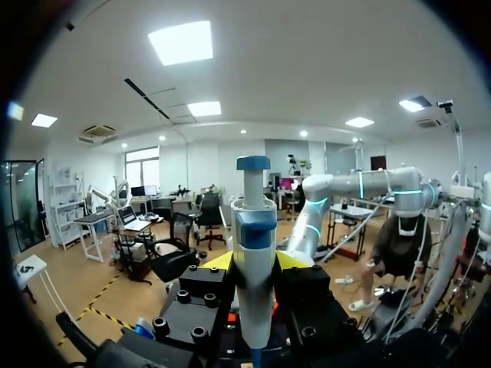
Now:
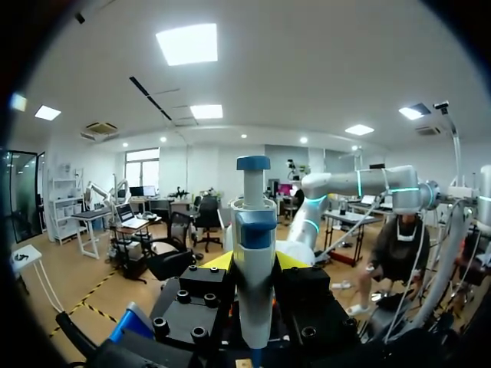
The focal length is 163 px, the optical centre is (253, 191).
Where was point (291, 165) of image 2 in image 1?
[291, 161]
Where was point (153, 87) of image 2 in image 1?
[149, 88]
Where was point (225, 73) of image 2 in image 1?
[222, 70]
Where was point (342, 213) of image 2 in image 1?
[344, 207]
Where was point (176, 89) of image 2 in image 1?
[173, 88]
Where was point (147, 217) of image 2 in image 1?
[149, 218]
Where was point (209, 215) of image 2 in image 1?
[211, 213]
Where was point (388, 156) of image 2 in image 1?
[389, 147]
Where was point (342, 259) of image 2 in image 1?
[345, 253]
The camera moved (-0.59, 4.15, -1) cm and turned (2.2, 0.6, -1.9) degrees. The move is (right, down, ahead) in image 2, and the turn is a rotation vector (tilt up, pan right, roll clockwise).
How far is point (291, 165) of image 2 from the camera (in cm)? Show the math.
In image 1: (291, 161)
Lens distortion: small
Corrected for the turn = (291, 161) rotated by (-2.2, -0.6, 1.9) degrees = (290, 169)
Parallax in y = 169 - 165 = 4 px, too small to triangulate
Estimated depth ≈ 237.6 cm
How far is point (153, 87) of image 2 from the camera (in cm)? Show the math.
In image 1: (149, 88)
Lens distortion: too large to triangulate
Estimated depth ≈ 163.4 cm
